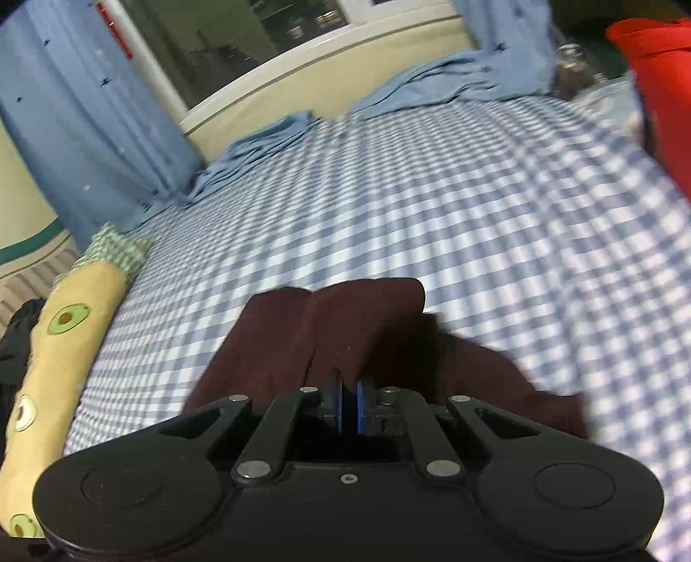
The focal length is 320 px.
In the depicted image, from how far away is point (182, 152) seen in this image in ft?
3.309

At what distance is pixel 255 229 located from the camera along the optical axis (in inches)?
25.53

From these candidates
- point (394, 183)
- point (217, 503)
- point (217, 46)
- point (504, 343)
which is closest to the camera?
point (217, 503)

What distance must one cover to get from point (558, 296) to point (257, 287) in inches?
16.62

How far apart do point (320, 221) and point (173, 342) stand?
0.338 meters

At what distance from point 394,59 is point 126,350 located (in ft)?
3.796

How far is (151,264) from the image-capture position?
0.858m

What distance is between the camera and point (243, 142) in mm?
1053

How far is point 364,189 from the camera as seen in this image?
56.4 cm

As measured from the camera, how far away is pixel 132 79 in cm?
76.5

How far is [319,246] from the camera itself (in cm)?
50.1

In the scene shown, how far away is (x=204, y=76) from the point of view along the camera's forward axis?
99.3 centimetres

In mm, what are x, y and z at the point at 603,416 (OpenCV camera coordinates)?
(203, 94, 186)

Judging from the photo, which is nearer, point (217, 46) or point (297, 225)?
point (297, 225)

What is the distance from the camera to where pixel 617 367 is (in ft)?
0.664

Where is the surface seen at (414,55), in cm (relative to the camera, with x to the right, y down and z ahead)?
(21.7, -81.5, 84.3)

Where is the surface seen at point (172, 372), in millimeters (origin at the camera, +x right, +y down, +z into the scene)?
(-287, 118, 458)

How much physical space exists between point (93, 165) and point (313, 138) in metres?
1.050

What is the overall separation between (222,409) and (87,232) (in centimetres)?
184.1

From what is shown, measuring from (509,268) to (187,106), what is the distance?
139.0cm

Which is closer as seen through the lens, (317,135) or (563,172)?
(563,172)

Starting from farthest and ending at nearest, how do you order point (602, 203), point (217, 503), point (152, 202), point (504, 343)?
point (152, 202) → point (602, 203) → point (504, 343) → point (217, 503)

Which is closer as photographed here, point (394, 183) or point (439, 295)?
point (439, 295)
